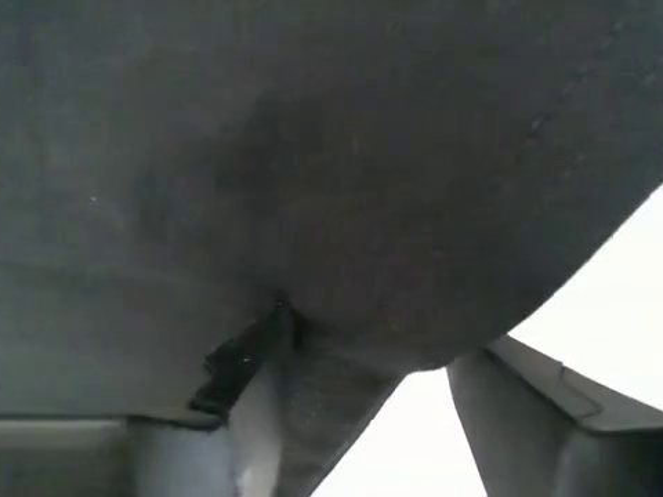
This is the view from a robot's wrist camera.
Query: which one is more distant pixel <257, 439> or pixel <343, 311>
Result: Pixel <343, 311>
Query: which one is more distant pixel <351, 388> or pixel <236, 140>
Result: Pixel <351, 388>
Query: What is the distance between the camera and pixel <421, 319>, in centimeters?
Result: 10.3 centimetres
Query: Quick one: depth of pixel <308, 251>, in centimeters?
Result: 9.9 centimetres
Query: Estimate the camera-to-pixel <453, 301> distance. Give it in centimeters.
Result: 9.9 centimetres
